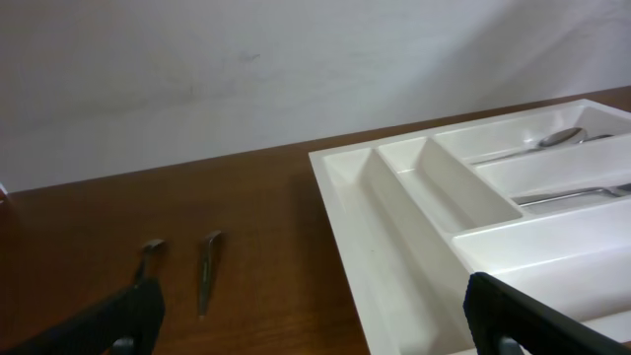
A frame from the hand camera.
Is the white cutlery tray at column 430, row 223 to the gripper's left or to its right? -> Hmm, right.
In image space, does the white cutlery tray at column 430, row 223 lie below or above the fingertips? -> The white cutlery tray at column 430, row 223 appears above the fingertips in the photo.
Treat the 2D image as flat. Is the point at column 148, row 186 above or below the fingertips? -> The point at column 148, row 186 appears above the fingertips in the 2D image.
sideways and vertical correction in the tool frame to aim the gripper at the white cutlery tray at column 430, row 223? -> Shift 10.5 cm to the right and 9.5 cm down.
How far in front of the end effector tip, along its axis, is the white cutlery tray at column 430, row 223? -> Roughly 17.7 cm.
